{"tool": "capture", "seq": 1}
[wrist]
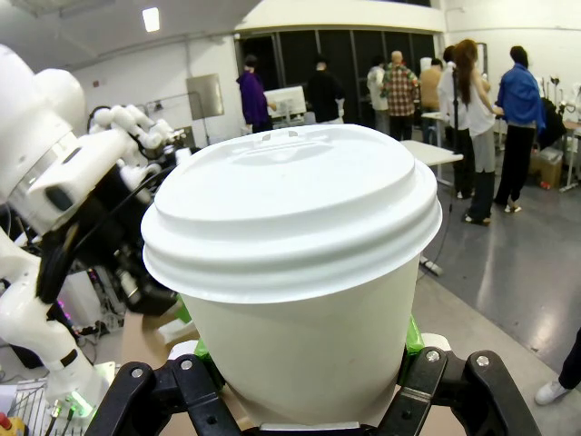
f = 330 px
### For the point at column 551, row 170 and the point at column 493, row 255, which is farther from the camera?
The point at column 551, row 170.

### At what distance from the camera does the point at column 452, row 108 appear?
2.62 meters.

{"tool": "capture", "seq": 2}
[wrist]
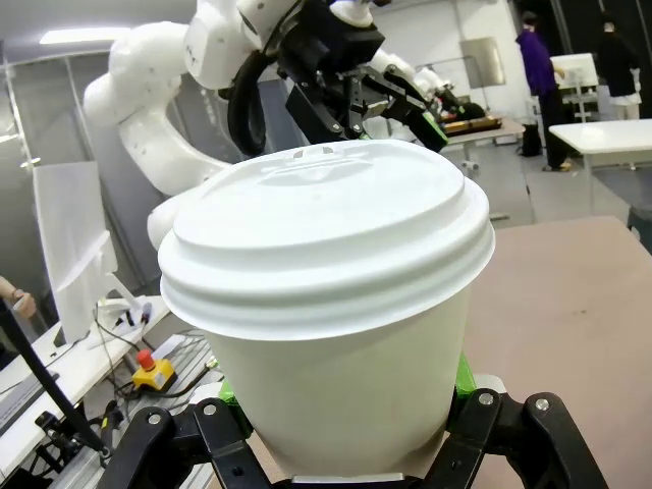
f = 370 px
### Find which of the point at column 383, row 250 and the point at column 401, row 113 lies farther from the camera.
The point at column 401, row 113.

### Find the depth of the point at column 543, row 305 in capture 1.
1.67 meters.

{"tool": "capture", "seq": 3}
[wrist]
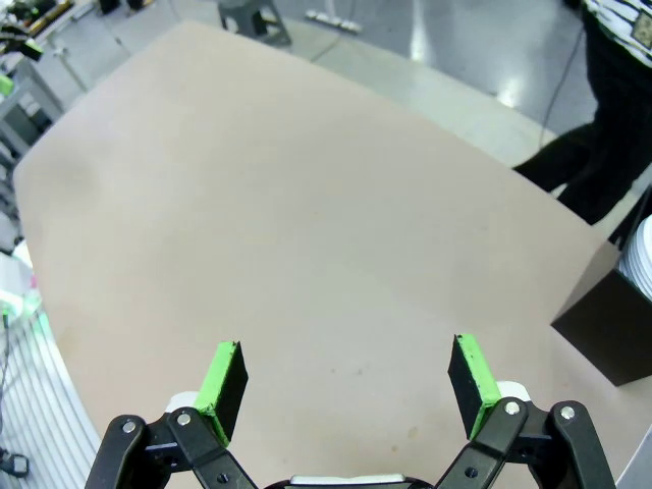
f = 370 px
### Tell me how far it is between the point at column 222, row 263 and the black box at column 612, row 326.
0.42 meters.

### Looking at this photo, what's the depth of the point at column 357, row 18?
2.16 meters.

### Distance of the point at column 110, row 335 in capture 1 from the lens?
2.03 meters.

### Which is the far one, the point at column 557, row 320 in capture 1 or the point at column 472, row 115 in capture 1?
The point at column 472, row 115 in capture 1.

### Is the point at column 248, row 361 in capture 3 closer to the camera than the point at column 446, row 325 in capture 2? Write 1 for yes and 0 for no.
0

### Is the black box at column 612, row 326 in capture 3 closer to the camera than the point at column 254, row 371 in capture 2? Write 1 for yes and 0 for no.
0

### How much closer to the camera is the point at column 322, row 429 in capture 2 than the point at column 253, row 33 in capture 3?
2.01 meters.

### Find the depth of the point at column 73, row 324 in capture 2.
0.62 meters.

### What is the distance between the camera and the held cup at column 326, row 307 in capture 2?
0.06 meters.

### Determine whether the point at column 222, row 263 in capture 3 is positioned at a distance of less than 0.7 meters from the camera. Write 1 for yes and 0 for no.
1

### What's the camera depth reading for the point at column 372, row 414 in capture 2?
0.08 meters.

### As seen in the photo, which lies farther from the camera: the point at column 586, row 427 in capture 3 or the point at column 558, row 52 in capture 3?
The point at column 558, row 52 in capture 3.

